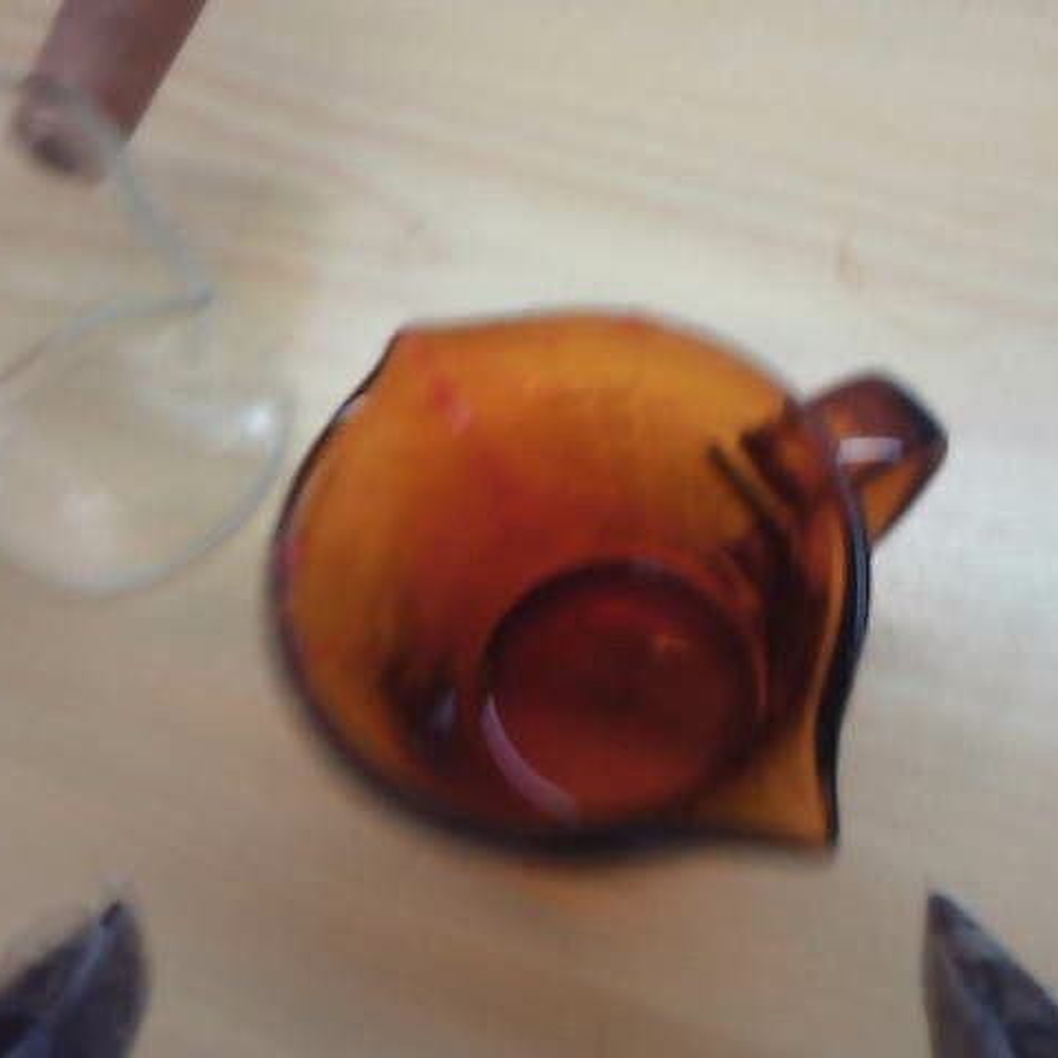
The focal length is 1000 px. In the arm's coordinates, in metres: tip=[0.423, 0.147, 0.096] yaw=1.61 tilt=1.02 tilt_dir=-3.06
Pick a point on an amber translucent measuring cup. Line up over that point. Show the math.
Amber translucent measuring cup: at (646, 684)
Going straight down, the gripper lands at: (586, 954)
Offset right in the picture ≈ 0.009 m
Offset up in the picture ≈ 0.039 m
Picture right, in the arm's axes = (cos(yaw), sin(yaw)) = (cos(1.61), sin(1.61)) = (-0.039, 0.999)
Picture up, in the arm's axes = (-sin(yaw), cos(yaw)) = (-0.999, -0.039)
Move = offset right * picture right + offset up * picture up = 0.009 * (-0.039, 0.999) + 0.039 * (-0.999, -0.039) = (-0.039, 0.007) m
New position = tip + move = (0.423, 0.147) + (-0.039, 0.007) = (0.384, 0.154) m
Length of the move = sqrt((-0.039)^2 + 0.007^2) = 0.040 m
Lined up before moving (within 0.02 m)? 0.040 >= 0.02, so no
